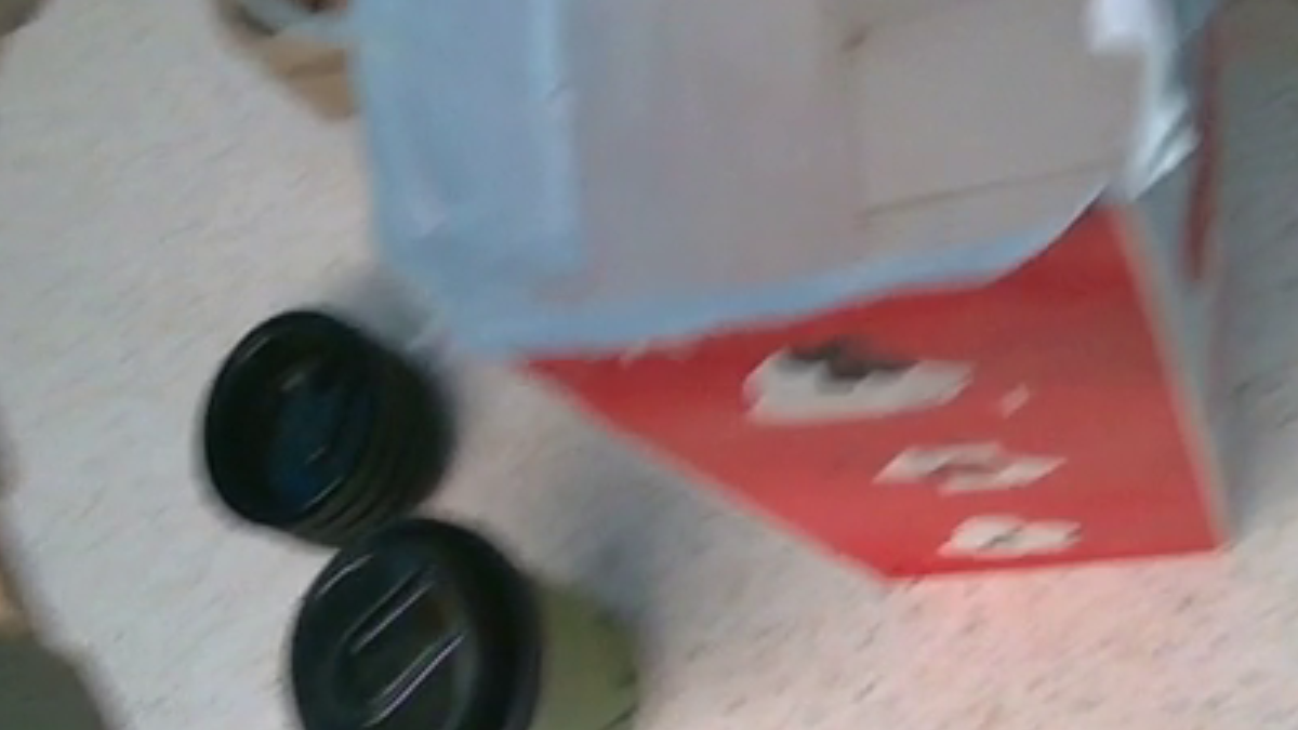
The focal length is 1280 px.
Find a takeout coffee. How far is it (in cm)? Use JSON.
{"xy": [459, 666], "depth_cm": 35.3}
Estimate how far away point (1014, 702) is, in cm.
40.1
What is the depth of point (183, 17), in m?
0.663
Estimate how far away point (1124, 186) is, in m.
0.160
